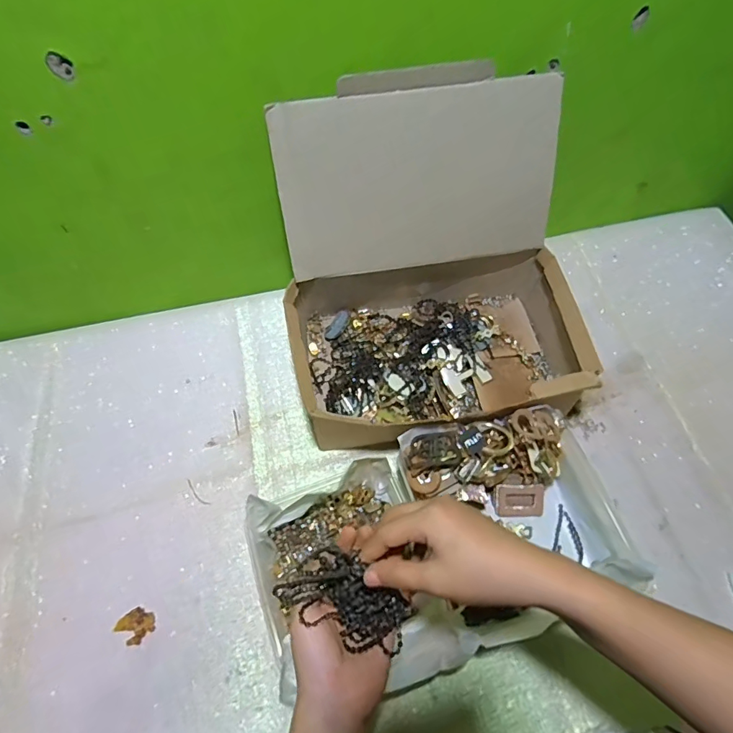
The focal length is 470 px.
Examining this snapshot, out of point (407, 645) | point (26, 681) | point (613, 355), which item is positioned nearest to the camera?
point (407, 645)

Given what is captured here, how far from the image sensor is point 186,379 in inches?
25.04

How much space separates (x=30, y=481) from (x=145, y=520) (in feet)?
0.526

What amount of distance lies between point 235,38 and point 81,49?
0.132 meters

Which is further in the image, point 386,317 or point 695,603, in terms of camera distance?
point 386,317

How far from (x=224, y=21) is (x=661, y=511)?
67.2 cm

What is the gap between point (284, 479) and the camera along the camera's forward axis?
56.5 centimetres

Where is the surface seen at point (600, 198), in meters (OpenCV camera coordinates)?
(0.359, -0.259, 0.723)

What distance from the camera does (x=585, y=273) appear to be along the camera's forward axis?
701 millimetres

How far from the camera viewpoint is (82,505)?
21.82 inches

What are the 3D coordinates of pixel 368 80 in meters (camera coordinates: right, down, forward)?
(0.002, -0.284, 0.467)

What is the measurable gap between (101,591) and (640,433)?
648mm

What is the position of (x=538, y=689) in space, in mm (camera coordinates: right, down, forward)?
(170, 320, 466)

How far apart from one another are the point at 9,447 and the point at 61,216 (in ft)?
0.960

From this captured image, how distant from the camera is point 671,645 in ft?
0.886

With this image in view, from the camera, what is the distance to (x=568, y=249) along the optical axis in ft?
2.340

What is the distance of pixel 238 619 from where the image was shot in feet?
1.629

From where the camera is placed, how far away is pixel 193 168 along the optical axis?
50.4 cm

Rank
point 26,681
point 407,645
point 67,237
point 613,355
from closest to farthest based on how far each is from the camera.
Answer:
1. point 407,645
2. point 26,681
3. point 67,237
4. point 613,355

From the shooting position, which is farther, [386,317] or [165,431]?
[386,317]

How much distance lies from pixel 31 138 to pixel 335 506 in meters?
0.475

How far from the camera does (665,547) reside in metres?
0.515

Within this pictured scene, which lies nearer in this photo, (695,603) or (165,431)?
(695,603)
